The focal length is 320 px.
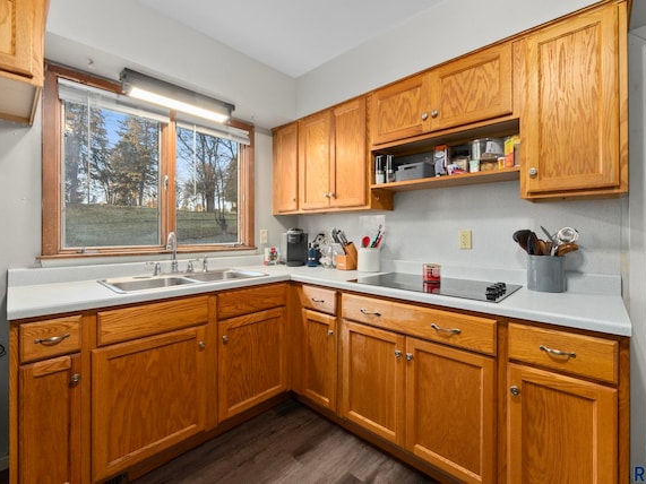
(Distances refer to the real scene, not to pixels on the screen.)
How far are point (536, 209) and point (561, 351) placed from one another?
0.88m

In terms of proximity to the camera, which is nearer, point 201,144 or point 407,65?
point 407,65

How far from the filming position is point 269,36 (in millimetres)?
2120

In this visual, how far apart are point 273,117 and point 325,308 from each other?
1.62m

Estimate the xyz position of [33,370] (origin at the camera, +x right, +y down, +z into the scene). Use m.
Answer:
(-1.09, 0.48, 1.22)

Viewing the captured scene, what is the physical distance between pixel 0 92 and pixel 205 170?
1.28m

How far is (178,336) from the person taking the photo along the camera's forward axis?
5.34ft

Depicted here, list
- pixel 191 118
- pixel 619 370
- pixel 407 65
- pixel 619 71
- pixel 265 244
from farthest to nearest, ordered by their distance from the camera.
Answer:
pixel 265 244 → pixel 191 118 → pixel 407 65 → pixel 619 71 → pixel 619 370

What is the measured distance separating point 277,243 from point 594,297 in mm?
2253

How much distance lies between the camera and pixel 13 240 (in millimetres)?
1669

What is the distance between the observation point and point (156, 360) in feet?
5.12

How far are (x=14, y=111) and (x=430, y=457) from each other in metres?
2.56

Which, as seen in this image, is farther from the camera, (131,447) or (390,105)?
(390,105)

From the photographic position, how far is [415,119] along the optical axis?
192 cm

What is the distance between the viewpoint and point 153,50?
1.85m

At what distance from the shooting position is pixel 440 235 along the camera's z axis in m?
2.13

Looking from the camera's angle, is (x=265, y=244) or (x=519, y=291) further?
(x=265, y=244)

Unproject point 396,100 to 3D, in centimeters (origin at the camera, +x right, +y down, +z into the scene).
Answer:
(46, -88, 201)

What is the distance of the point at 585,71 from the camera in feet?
4.54

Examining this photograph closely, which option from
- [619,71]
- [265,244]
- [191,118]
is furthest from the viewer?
[265,244]

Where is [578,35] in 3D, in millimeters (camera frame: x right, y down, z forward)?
(1101, -890, 1402)

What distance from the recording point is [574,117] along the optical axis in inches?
55.3

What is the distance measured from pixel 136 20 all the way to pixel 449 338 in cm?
230
